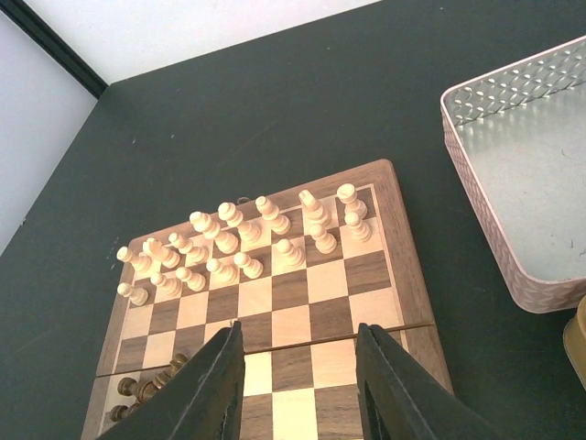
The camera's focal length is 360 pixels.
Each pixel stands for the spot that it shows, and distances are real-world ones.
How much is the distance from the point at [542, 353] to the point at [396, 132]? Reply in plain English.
Looks like 21.9 centimeters.
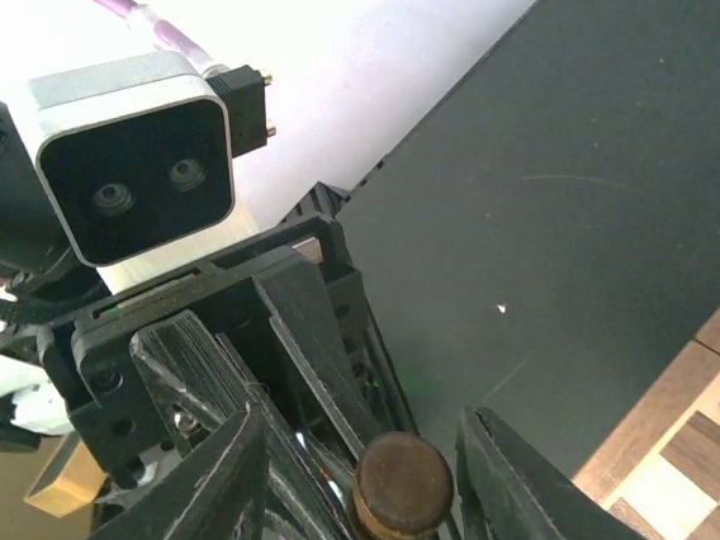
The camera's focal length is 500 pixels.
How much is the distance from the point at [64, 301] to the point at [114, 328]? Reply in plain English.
Looks like 11.5 centimeters.
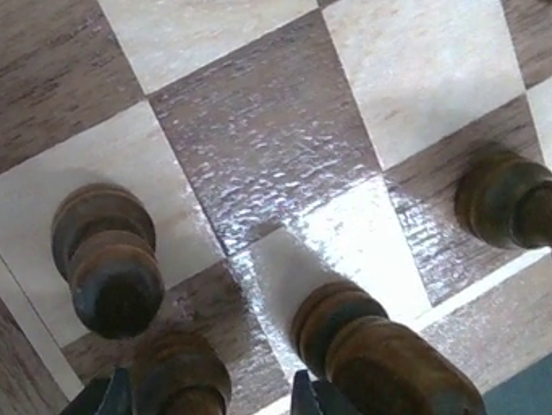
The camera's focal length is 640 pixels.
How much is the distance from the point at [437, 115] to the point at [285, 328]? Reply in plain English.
Looks like 4.5 centimeters.
